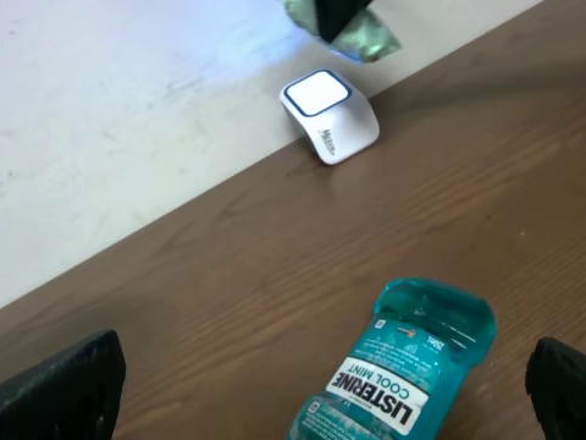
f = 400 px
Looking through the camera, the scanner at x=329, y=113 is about 48.7 cm away.
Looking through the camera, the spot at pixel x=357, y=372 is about 22.2 cm away.
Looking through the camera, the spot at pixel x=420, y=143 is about 46.5 cm away.
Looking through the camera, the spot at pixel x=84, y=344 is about 8.9 cm away.
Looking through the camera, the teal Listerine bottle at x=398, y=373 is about 21.2 cm away.
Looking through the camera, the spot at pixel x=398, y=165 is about 44.5 cm away.
